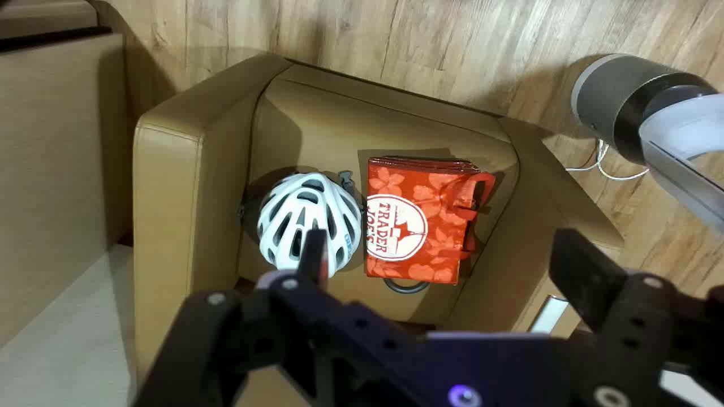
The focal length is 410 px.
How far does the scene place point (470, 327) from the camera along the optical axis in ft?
3.061

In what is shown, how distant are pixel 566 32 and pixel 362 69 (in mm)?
539

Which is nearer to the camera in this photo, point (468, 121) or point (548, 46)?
point (468, 121)

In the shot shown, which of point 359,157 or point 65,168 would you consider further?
point 65,168

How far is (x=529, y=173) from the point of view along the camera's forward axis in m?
0.833

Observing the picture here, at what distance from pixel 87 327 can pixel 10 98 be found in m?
0.673

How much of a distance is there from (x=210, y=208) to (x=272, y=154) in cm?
19.9

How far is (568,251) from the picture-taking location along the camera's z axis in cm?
14.9

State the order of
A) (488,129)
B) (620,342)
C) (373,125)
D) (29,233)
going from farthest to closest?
(29,233) > (488,129) > (373,125) > (620,342)

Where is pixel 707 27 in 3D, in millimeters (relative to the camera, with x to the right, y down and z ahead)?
(851, -440, 1031)

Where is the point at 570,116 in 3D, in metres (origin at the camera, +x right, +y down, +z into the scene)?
(0.591, -0.251, 1.191)

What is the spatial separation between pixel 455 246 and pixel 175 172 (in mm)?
547

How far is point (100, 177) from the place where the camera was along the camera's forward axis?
1.301m

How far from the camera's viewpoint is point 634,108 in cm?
90.4

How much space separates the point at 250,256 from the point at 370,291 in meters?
0.303

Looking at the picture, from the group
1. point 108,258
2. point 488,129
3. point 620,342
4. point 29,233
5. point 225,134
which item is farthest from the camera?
point 108,258

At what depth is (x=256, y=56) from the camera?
3.611ft

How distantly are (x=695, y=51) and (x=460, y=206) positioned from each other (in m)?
0.811

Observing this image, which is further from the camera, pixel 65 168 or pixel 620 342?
pixel 65 168

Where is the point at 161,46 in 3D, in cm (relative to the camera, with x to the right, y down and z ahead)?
(-60.3, -47.0, 123.1)

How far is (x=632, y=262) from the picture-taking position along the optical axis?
1.440 metres

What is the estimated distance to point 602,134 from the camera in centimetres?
103.6

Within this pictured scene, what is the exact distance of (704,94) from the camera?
0.833 meters
